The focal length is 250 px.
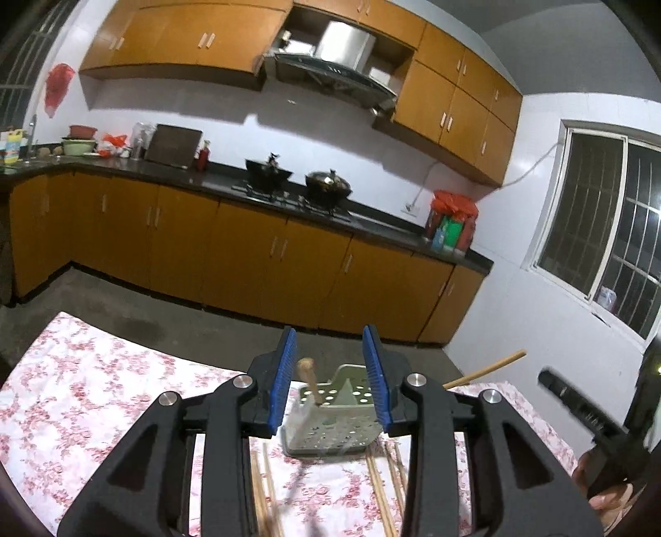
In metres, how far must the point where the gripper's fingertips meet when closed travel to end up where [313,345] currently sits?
1.507

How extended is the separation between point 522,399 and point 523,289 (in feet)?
3.784

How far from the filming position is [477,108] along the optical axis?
1425mm

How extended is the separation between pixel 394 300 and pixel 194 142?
71.32 inches

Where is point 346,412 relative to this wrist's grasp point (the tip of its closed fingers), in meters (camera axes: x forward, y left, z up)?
(0.116, -0.019, -0.122)

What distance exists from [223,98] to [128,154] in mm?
850

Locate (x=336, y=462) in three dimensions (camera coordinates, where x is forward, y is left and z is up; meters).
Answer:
(0.293, -0.009, -0.283)

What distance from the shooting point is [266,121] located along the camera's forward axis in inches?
62.46

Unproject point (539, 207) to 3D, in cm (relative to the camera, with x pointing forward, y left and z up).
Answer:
(133.9, -151.2, 44.1)

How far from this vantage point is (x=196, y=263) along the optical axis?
1.327 metres

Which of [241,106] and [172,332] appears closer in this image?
[172,332]

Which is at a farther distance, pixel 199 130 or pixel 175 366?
pixel 199 130

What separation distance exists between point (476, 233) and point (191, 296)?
225.8 centimetres

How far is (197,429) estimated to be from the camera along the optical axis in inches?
2.42

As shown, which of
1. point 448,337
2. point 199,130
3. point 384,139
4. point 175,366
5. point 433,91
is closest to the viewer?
point 175,366

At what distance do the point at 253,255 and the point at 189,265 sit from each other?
0.400 m

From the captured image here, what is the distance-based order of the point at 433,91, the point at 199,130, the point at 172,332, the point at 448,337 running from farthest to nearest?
the point at 448,337
the point at 199,130
the point at 433,91
the point at 172,332

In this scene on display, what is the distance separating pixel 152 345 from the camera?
1039 millimetres

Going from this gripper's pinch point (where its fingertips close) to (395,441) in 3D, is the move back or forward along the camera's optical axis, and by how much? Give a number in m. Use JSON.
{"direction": "forward", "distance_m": 0.226}

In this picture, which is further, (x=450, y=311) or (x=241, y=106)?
(x=450, y=311)

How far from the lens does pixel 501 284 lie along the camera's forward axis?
1.600 metres

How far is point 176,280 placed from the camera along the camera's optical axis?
1.339m

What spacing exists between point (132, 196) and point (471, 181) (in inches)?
105.09

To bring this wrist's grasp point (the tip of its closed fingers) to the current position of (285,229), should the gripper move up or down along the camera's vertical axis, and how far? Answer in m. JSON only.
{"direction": "up", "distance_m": 0.246}

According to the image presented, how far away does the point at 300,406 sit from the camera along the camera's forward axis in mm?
264

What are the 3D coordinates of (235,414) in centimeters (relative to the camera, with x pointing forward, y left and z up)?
(6.3, 2.8, -4.3)

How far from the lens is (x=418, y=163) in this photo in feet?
6.244
